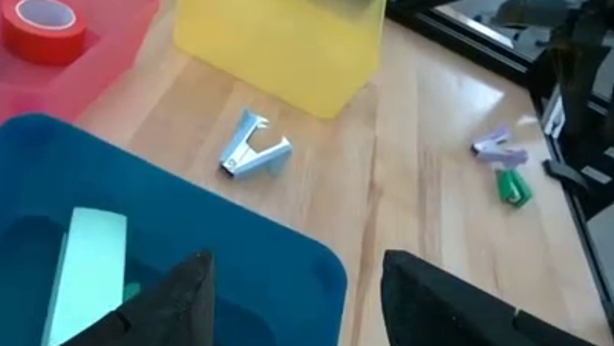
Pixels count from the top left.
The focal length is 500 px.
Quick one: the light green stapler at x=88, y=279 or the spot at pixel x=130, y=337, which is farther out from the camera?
the light green stapler at x=88, y=279
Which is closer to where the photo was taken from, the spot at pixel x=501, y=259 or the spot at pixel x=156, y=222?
the spot at pixel x=156, y=222
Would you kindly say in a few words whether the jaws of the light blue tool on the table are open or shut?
Its jaws are open.
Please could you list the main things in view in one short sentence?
There is a roll of red tape in a red bin, a yellow bin, a blue bin holding a mint-green object, a light blue staple remover, and small purple and green items on a table.
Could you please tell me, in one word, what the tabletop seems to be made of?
Wood
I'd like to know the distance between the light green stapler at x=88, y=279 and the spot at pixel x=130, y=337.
6.6 inches
